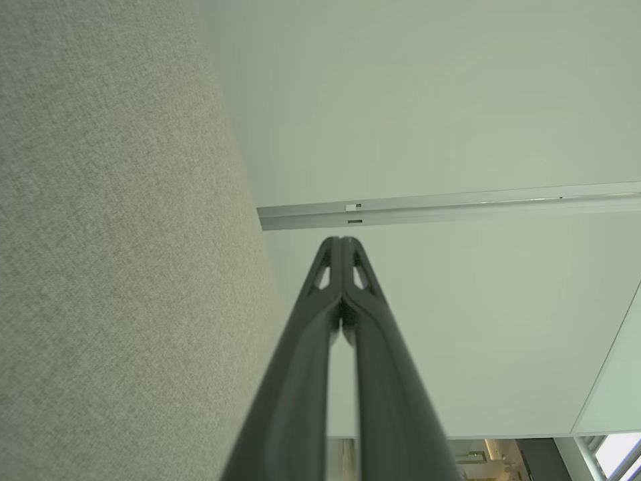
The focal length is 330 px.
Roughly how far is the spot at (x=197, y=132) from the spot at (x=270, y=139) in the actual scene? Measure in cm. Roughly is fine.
Somewhere around 44 centimetres.

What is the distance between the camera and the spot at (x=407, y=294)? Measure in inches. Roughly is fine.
About 35 inches.

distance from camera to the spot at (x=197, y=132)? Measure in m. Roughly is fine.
Roughly 0.27 metres.

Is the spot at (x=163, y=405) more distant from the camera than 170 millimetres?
yep

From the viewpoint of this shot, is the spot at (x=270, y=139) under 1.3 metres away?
yep

